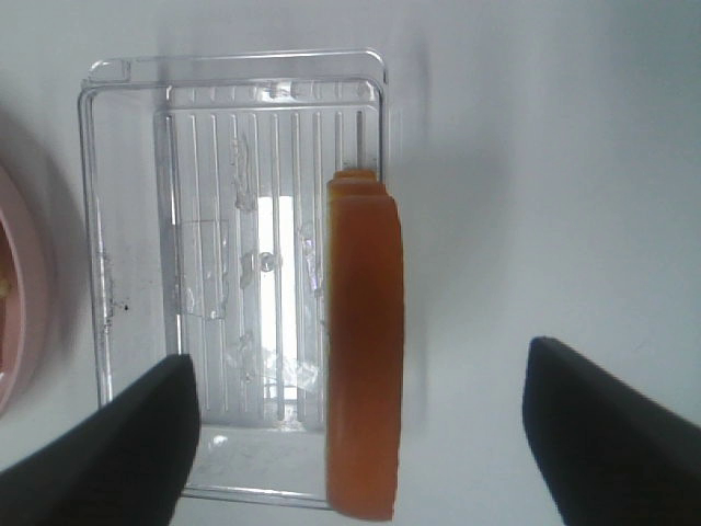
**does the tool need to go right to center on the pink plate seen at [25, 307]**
no

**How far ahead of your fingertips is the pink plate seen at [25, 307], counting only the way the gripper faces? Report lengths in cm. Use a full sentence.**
Ignoring sideways offset, the pink plate seen at [25, 307] is ahead of the fingertips along the gripper's axis by 14.4 centimetres.

